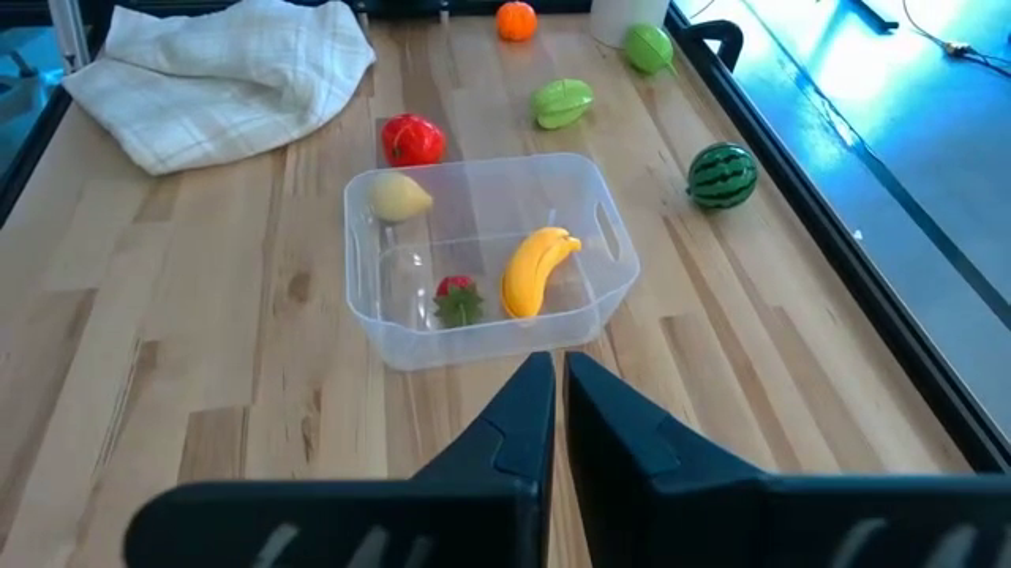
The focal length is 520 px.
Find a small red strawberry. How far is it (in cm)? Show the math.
Position in the image: (458, 300)
Edge pixels: (435, 302), (482, 302)
Span in pixels = 482 - 435 = 47 px
Real span ≈ 3.8 cm
Distance from the camera = focal length * real span / span in pixels = 520 * 3.8 / 47 = 42.0 cm
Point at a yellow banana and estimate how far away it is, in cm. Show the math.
Position in the image: (537, 269)
Edge pixels: (511, 255), (548, 279)
Span in pixels = sqrt((548 - 511)^2 + (279 - 255)^2) = 44 px
Real span ≈ 3.6 cm
Distance from the camera = focal length * real span / span in pixels = 520 * 3.6 / 44 = 42.5 cm
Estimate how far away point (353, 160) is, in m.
0.519
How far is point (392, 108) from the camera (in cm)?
57.6
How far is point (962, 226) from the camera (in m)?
2.136
